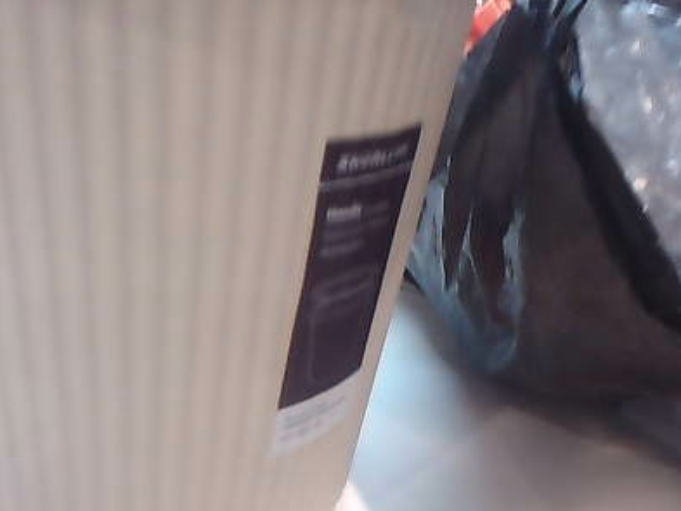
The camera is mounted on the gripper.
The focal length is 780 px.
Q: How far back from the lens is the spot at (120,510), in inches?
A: 10.5 inches.
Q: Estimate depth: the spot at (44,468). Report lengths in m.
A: 0.257 metres.
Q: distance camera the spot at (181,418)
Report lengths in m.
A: 0.252 metres.
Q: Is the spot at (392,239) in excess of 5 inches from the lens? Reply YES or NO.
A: YES.
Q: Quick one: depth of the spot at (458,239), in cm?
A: 40.3 centimetres.
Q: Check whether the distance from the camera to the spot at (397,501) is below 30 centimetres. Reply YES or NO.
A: NO.
